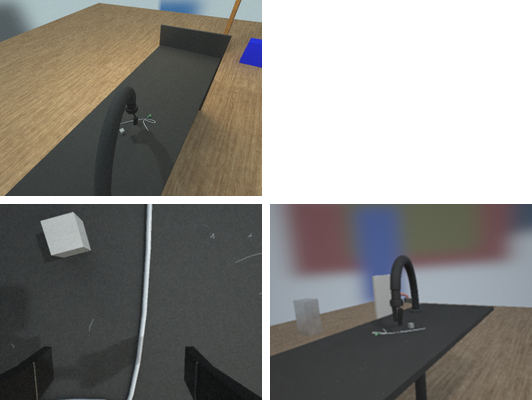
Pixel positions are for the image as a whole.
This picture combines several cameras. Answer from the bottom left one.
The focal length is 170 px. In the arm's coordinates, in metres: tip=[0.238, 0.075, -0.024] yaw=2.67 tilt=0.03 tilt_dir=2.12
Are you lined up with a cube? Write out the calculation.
Cube: pixel (65, 235)
Where the gripper would land: (121, 336)
Error right in the image ≈ -0.034 m
Error up in the image ≈ 0.080 m
Image right, in the arm's axes = (cos(yaw), sin(yaw)) = (cos(2.67), sin(2.67)) = (-0.891, 0.454)
Image up, in the arm's axes = (-sin(yaw), cos(yaw)) = (-0.454, -0.891)
Move = error right × image right + error up × image up = -0.034 × (-0.891, 0.454) + 0.080 × (-0.454, -0.891) = (-0.006, -0.087) m
Target = tip + move = (0.238, 0.075) + (-0.006, -0.087) = (0.232, -0.012) m
Length of the move = √((-0.006)² + (-0.087)²) = 0.087 m
Lined up (within 0.02 m)? 0.087 ≥ 0.02, so no
